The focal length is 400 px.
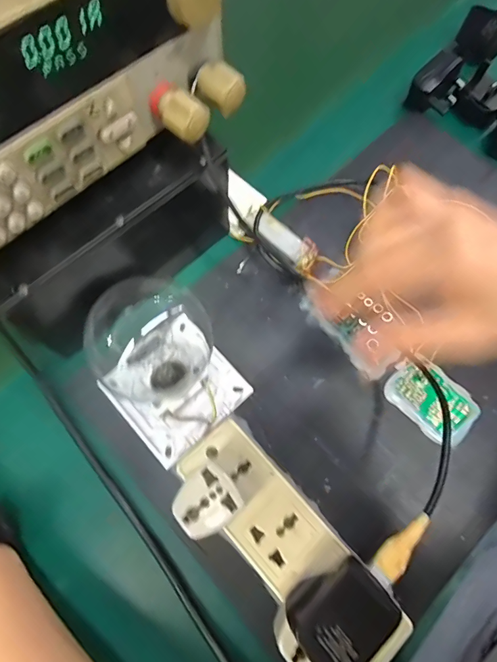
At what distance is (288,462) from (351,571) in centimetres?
9.8

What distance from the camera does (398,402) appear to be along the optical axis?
0.316 metres

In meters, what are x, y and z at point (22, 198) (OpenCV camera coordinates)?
(-0.116, -0.068, 0.202)

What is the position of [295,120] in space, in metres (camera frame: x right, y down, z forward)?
(0.077, -0.344, 0.647)

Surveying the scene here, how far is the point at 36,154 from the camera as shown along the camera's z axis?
0.195 m

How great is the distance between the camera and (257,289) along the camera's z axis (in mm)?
350

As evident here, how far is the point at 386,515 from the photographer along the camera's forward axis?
28.6cm

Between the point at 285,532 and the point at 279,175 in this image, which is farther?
the point at 279,175

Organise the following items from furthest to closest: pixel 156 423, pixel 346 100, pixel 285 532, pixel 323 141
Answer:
pixel 323 141 → pixel 346 100 → pixel 156 423 → pixel 285 532

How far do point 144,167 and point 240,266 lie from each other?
0.402 feet

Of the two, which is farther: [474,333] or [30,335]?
[30,335]

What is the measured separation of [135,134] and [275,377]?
0.199 m

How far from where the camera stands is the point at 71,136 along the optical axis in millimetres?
203

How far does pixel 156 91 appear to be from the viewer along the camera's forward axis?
229 millimetres

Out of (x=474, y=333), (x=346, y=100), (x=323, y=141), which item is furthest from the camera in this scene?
(x=323, y=141)

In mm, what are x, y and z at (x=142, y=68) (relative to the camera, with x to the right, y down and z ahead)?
(-56, -140, 212)

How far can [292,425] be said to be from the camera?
309 millimetres

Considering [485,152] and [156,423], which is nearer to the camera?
[156,423]

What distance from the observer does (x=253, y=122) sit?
67.8 cm

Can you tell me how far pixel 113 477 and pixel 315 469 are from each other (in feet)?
0.496

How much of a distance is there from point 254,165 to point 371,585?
0.681 metres

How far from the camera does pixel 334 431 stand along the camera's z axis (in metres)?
0.308

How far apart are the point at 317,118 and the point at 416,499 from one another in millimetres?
571
